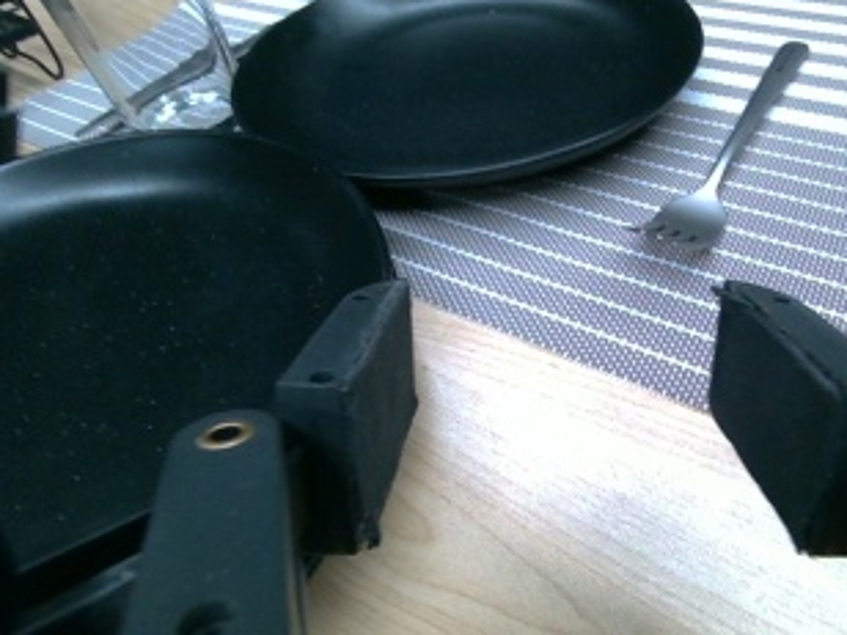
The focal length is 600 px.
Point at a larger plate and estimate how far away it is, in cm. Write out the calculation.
Location: (441, 78)
Endpoints: (235, 81), (686, 81)
Span in the image = 686 − 235 = 451 px
Actual span ≈ 19.7 cm
Depth = focal length × actual span / span in the image = 600 × 19.7 / 451 = 26.2 cm
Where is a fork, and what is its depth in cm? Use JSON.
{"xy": [688, 224], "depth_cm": 21.3}
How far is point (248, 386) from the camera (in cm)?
16.3
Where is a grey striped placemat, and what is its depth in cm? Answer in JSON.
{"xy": [518, 254], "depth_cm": 21.5}
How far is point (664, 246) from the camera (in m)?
0.212
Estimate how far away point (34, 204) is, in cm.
21.7
